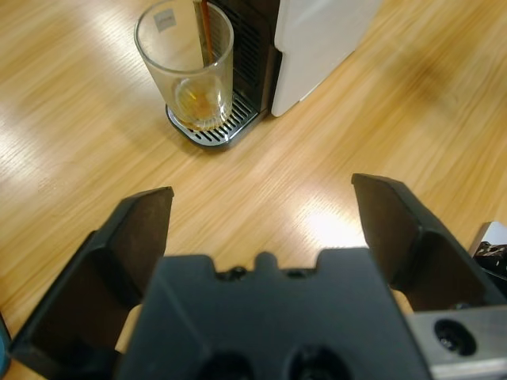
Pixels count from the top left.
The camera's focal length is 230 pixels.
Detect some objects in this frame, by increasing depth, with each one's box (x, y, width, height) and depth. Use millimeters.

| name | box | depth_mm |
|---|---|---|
| coffee machine | [166, 0, 215, 148] | 181 |
| brown stir stick | [200, 0, 13, 64] | 196 |
| clear drinking glass | [135, 0, 99, 131] | 232 |

